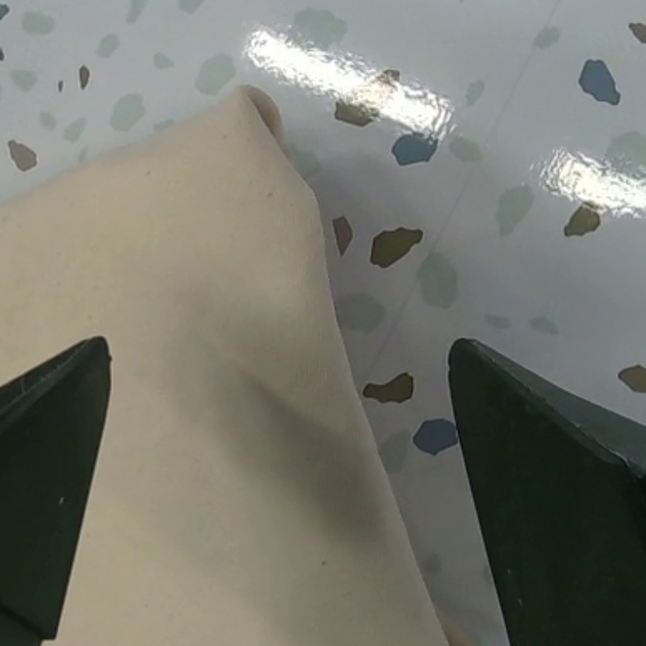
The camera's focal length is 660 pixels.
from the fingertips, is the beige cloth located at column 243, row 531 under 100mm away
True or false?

True.

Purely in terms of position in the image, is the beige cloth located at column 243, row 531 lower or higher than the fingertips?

Lower.

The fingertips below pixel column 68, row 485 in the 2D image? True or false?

False.

